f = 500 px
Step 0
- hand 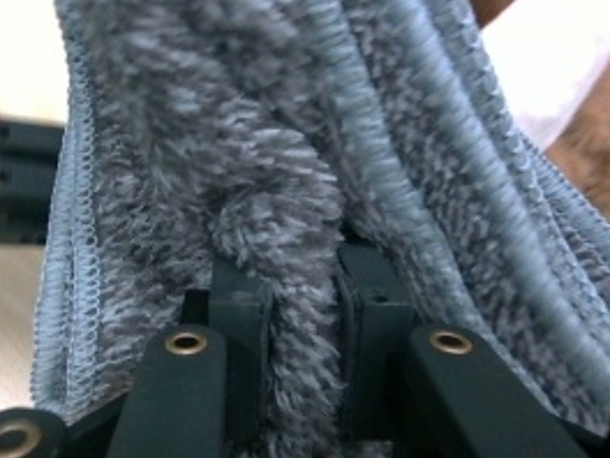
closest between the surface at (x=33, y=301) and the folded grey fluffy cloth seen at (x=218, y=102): The folded grey fluffy cloth seen at (x=218, y=102)
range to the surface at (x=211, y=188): 8.5 cm
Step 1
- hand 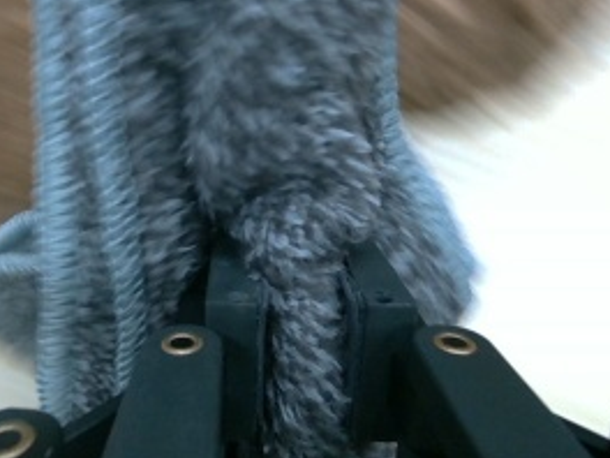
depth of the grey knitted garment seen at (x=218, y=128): 8.1 cm
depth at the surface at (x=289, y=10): 7.9 cm
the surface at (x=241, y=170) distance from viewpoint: 8.4 cm
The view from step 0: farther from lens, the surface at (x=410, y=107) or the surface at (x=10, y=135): The surface at (x=10, y=135)
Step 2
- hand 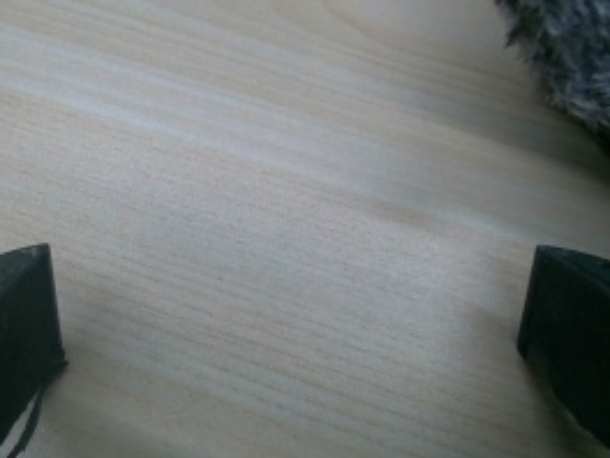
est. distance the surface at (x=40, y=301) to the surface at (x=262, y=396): 4.5 cm
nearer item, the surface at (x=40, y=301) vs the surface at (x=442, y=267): The surface at (x=40, y=301)
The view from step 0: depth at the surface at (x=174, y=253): 9.0 cm
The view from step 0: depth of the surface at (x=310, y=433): 7.9 cm
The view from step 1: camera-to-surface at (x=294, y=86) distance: 8.2 cm
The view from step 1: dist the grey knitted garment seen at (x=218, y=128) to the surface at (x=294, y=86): 1.4 cm
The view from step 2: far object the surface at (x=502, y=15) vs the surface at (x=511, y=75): The surface at (x=511, y=75)
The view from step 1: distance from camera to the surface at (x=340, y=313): 8.2 cm
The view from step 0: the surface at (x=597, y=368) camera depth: 9.2 cm
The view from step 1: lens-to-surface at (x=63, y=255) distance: 8.5 cm
